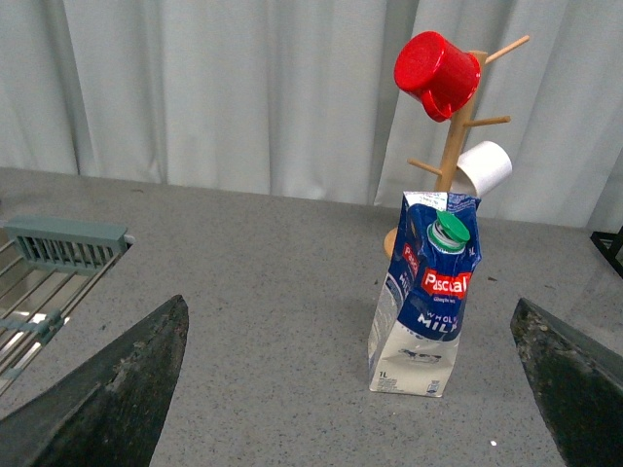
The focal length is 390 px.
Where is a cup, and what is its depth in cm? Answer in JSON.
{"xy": [483, 165], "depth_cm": 51.5}
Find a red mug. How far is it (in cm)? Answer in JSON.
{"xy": [438, 73], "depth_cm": 40.0}
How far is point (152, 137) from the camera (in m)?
0.719
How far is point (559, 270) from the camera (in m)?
0.597
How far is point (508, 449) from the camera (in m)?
0.357
